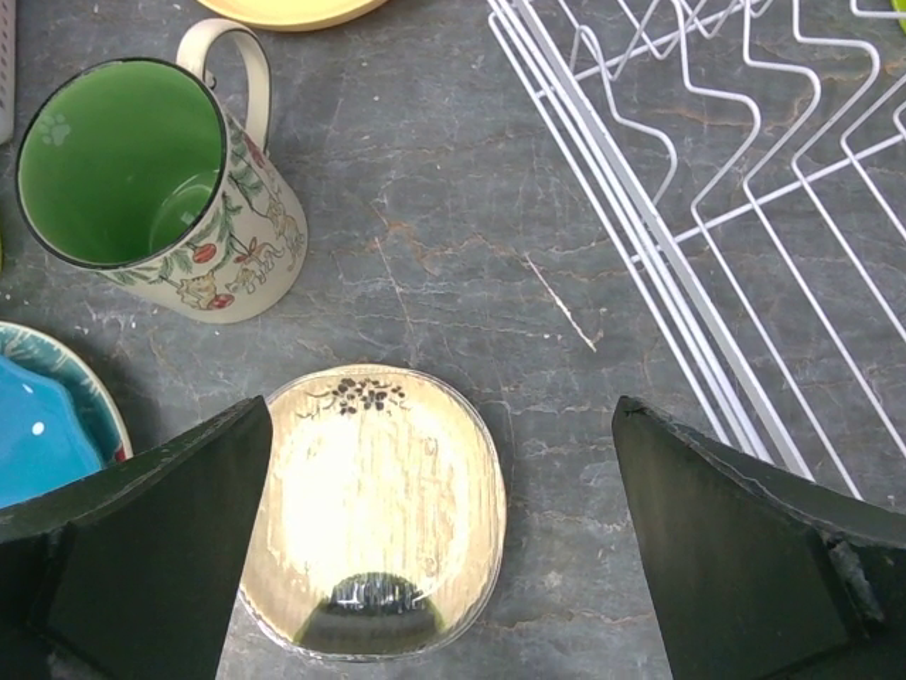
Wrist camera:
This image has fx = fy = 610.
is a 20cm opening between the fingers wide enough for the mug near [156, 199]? Yep
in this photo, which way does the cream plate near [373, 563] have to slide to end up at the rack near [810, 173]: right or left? right
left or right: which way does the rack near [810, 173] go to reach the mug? left
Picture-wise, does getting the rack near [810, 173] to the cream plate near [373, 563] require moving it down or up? down
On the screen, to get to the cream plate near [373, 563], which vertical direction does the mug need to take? down
